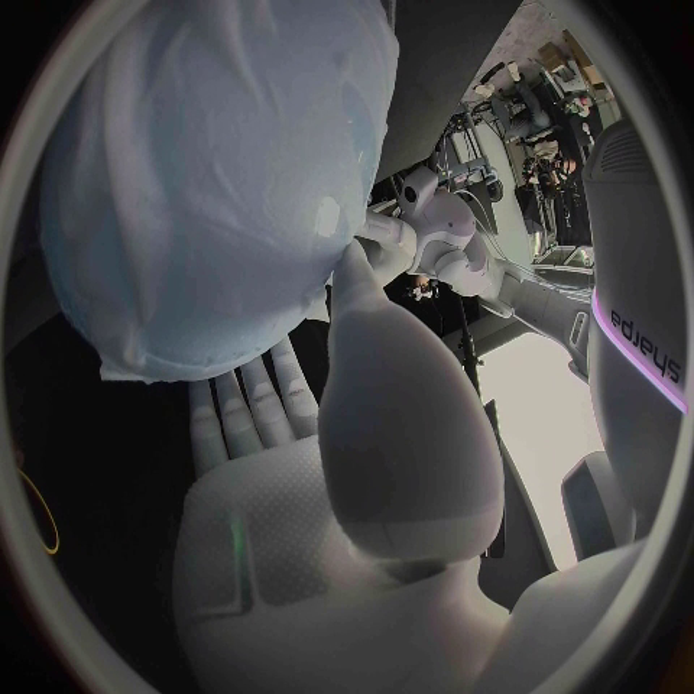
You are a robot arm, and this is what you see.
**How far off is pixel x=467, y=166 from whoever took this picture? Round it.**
82 centimetres.

